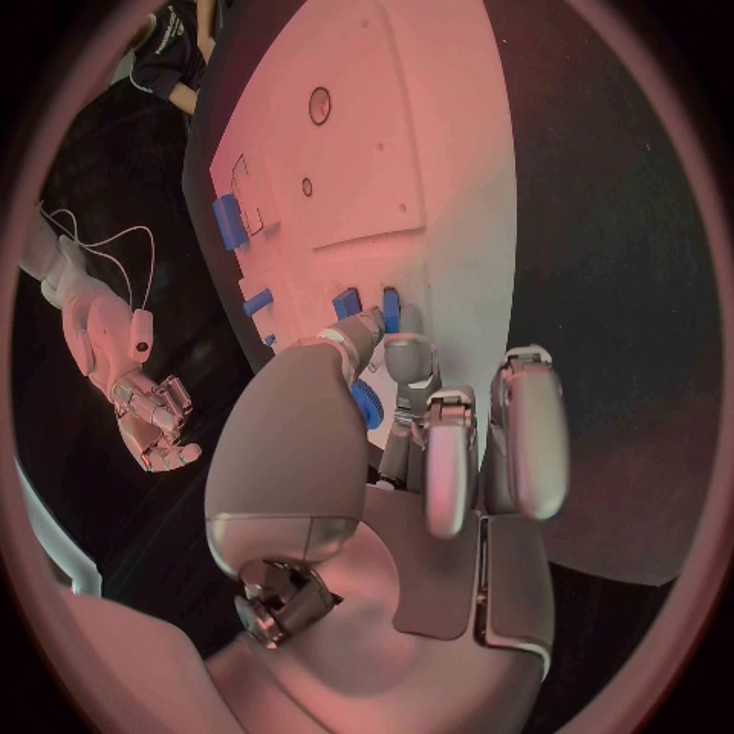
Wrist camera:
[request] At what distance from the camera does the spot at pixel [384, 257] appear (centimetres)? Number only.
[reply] 13.3
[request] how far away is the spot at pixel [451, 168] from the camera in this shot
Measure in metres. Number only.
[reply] 0.085
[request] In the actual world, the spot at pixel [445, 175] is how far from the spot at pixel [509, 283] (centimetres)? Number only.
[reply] 6.0
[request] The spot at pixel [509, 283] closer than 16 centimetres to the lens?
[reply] yes
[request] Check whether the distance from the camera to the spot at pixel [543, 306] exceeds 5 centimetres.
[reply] yes
